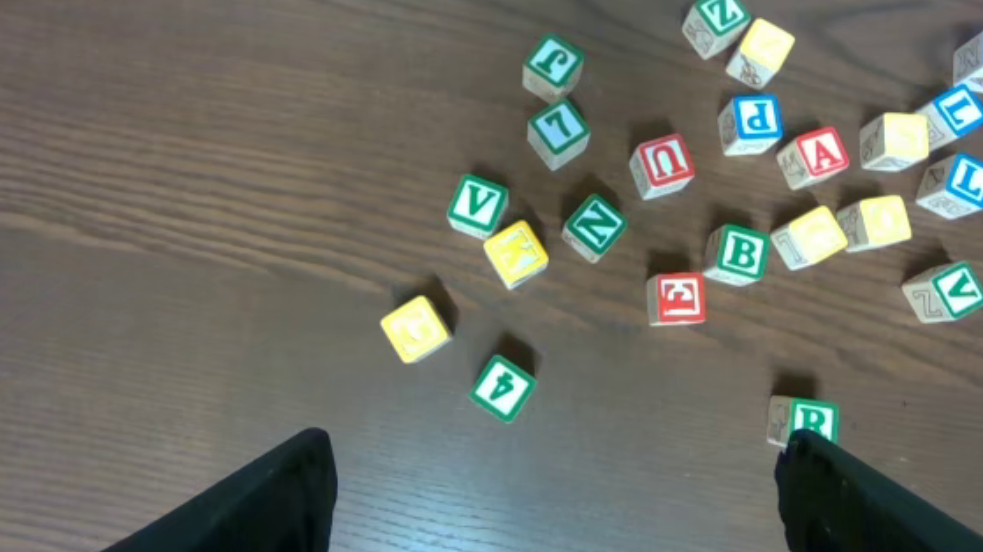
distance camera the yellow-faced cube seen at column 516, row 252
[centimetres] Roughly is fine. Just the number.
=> 35
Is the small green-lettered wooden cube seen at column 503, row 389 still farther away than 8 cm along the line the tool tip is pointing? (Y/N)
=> Y
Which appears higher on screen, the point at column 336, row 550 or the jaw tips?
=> the jaw tips
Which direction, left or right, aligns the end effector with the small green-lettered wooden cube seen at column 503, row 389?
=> left
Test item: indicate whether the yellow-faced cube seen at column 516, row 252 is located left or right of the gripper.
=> left
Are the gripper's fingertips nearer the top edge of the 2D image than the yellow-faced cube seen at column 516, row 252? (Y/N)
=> N
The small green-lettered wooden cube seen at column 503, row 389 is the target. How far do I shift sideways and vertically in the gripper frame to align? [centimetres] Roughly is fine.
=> 3 left; 14 down
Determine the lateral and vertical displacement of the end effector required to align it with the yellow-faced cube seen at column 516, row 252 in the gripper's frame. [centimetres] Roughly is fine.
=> 2 left; 8 down
